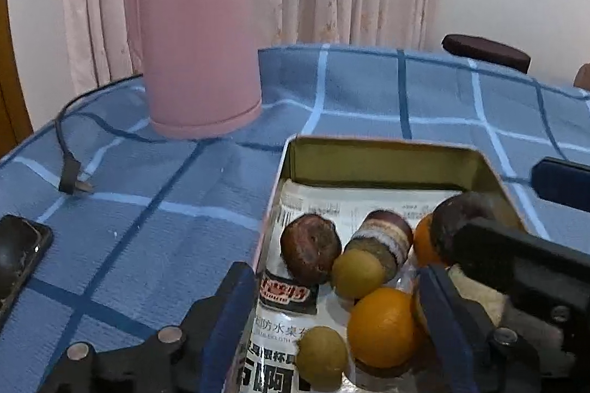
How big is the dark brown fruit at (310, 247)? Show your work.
True size ≈ 3.8 cm
Opposite edges: (299, 217), (324, 282)
Size in pixels = √((324 − 299)² + (282 − 217)²) = 70 px
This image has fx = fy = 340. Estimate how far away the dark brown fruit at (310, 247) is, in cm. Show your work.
Distance from the camera = focal length × true size ÷ size in pixels = 340 × 3.8 ÷ 70 = 18.5 cm
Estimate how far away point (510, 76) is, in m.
0.41
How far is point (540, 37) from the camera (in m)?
2.01
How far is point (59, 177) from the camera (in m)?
0.24
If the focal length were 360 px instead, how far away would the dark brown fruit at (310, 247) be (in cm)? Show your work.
Distance from the camera = focal length × true size ÷ size in pixels = 360 × 3.8 ÷ 70 = 19.5 cm
